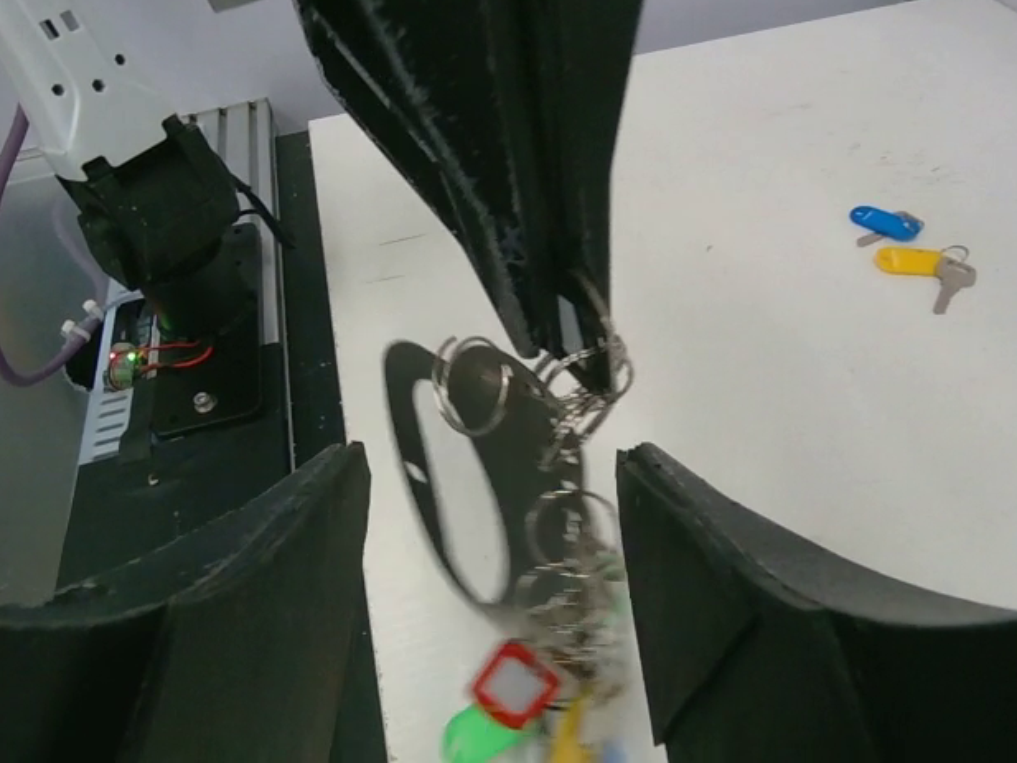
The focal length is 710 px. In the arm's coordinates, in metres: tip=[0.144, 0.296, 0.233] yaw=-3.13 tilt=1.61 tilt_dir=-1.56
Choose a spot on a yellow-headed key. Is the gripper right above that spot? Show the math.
Yellow-headed key: pixel (907, 261)
Where the gripper would land: (546, 731)
Gap right in the image: about 0.259 m
Gap up in the image: about 0.294 m
Image right, in the arm's axes = (cos(yaw), sin(yaw)) = (cos(-3.13), sin(-3.13)) = (-1.000, -0.012)
Image up, in the arm's axes = (-sin(yaw), cos(yaw)) = (0.012, -1.000)
Move = gap right * image right + gap up * image up = 0.259 * (-1.000, -0.012) + 0.294 * (0.012, -1.000) = (-0.255, -0.297) m
New position = tip + move = (0.144, 0.296) + (-0.255, -0.297) = (-0.111, -0.001) m
Length of the move = sqrt((-0.255)^2 + (-0.297)^2) = 0.391 m
Lined up (within 0.02 m)? 0.391 >= 0.02, so no
